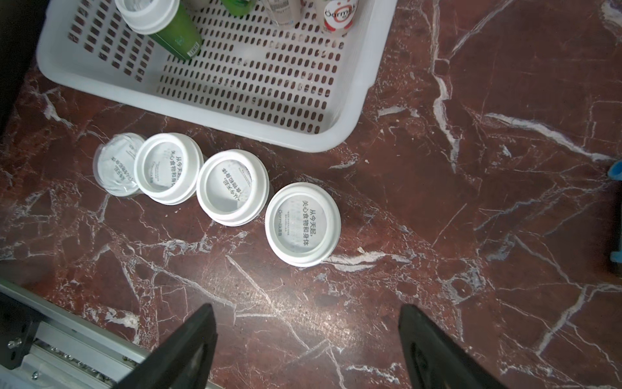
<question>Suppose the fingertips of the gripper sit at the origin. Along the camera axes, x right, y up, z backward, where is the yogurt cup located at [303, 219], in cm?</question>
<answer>(-0.3, 2.5, -11.2)</answer>
